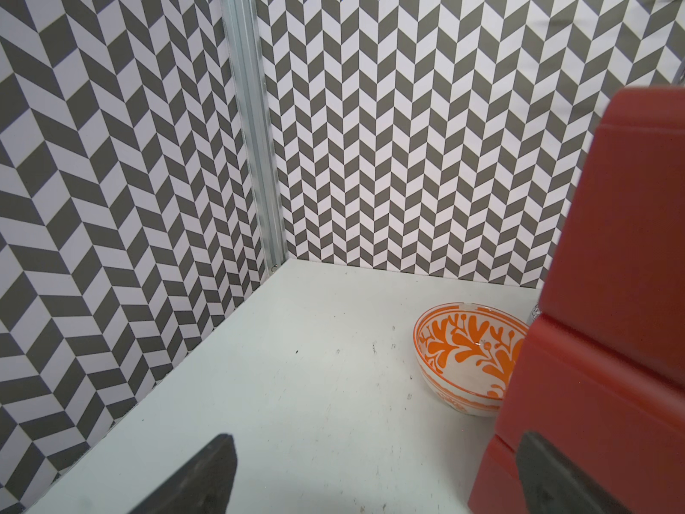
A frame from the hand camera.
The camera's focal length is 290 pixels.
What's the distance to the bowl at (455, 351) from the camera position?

13 in.

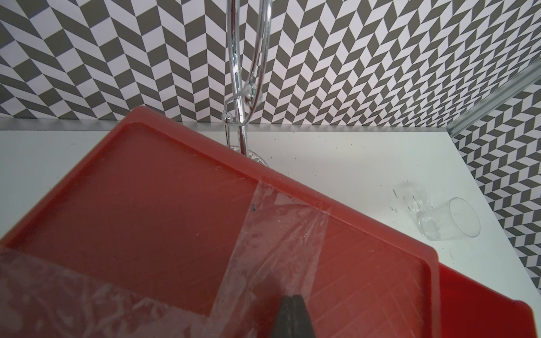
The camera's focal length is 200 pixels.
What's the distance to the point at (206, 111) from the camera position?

16 in.

